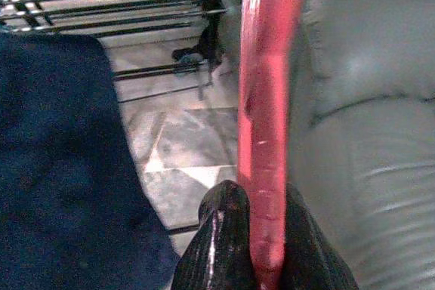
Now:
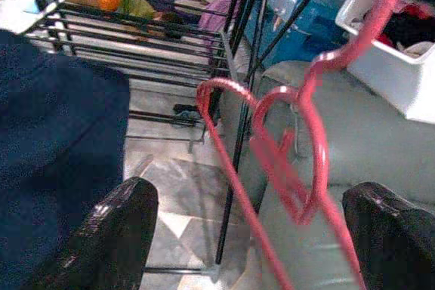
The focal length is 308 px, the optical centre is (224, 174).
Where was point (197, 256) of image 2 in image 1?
hidden
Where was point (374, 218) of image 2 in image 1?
on the gripper
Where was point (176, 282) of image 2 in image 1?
hidden
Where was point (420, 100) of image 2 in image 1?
out of view
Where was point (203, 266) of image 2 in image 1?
hidden
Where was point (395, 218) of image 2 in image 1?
on the gripper
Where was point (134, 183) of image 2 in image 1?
on the gripper
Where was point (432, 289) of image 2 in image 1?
on the gripper
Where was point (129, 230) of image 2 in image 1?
on the gripper
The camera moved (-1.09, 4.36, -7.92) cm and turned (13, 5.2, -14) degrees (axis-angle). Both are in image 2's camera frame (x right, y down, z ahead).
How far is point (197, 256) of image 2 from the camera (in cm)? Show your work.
Same point in image 1: hidden, so can't triangulate
Depth ~ 90.0 cm
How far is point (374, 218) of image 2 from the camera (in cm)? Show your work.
Same point in image 1: it moves with the camera, so can't triangulate
Depth ~ 8.2 cm
